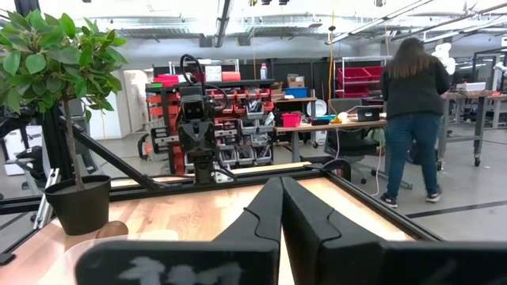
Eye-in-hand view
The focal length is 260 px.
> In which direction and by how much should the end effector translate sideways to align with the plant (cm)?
31 to the left
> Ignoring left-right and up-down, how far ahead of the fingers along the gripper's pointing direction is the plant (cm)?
31
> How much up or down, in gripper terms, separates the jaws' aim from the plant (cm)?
4 up
